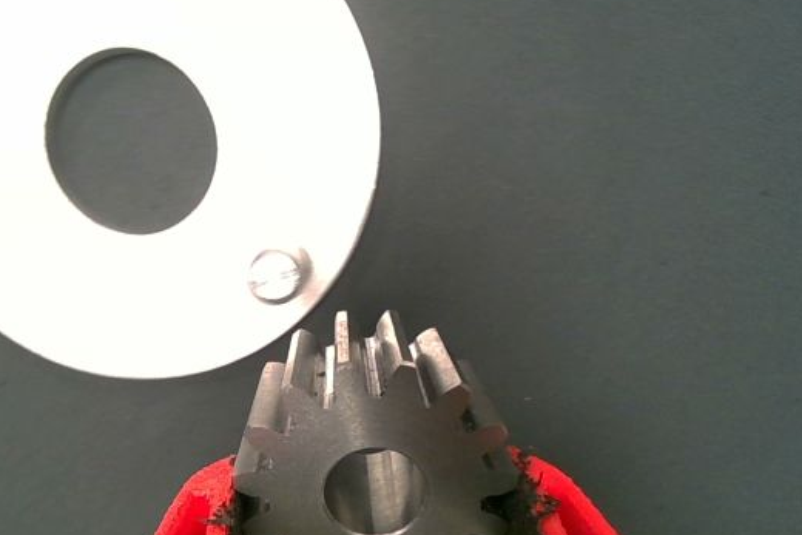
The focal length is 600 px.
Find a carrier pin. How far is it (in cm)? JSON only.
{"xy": [279, 275], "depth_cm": 16.2}
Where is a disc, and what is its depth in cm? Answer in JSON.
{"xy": [8, 282], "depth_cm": 17.1}
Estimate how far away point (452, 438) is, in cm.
8.1
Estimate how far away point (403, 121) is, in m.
0.167
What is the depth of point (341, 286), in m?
0.178
